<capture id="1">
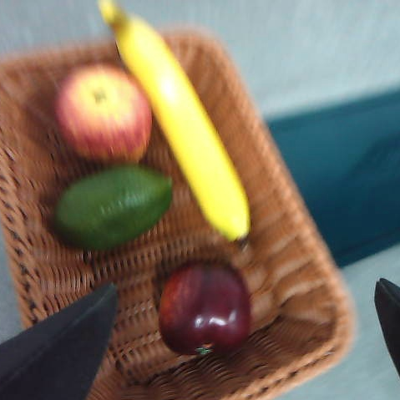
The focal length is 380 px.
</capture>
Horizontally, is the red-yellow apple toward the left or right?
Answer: left
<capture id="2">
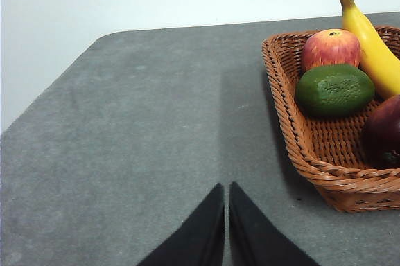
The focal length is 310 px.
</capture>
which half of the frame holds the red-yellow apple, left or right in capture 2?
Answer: right
